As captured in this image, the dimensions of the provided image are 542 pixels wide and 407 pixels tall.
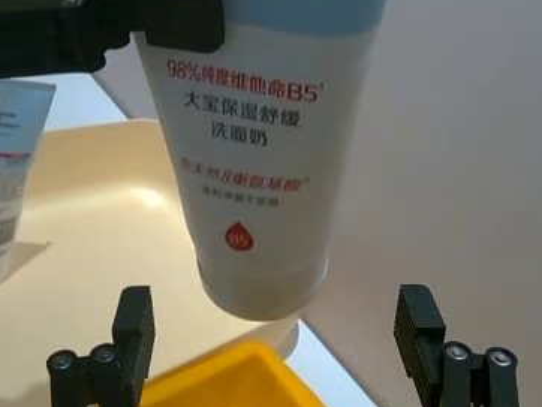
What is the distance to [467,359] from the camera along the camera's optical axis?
147mm

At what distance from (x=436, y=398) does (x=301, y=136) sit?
2.89 inches

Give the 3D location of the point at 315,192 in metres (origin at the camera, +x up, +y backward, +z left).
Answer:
(0.003, -0.170, -0.013)

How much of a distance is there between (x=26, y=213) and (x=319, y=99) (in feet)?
1.436

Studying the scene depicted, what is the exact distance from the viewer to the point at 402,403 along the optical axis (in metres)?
0.471

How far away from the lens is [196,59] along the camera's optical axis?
0.469ft

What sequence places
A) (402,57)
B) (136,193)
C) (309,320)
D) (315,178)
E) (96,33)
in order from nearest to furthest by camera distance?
(96,33) < (315,178) < (402,57) < (309,320) < (136,193)

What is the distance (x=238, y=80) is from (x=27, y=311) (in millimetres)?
363

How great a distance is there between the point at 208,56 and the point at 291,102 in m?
0.023

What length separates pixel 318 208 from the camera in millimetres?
177

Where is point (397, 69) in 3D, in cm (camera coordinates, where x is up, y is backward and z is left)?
(9.4, -41.6, -8.9)

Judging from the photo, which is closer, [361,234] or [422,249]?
[422,249]

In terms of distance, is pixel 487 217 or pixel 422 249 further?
pixel 422 249

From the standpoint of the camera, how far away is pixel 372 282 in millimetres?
472

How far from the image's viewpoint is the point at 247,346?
39.0 cm

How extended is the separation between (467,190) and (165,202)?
30.2 cm

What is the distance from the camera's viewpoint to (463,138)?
39.0 cm

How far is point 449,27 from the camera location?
1.251 feet

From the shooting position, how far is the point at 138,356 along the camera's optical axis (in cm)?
15.4

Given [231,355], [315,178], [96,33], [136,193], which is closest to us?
[96,33]

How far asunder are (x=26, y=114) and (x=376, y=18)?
0.294 m

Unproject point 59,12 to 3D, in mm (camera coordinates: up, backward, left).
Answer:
(41, -122, 45)
